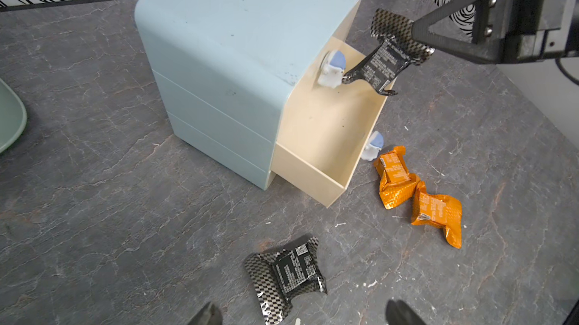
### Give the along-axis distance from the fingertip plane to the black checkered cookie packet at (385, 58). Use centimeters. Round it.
Approx. 22 cm.

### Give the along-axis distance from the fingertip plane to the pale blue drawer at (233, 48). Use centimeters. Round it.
Approx. 14 cm.

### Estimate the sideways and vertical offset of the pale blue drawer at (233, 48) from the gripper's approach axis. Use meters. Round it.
0.05 m to the left / 0.08 m up.

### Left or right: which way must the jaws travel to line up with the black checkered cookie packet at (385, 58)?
Right.

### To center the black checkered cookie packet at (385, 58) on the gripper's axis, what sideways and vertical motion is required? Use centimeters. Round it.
8 cm to the right / 6 cm up.

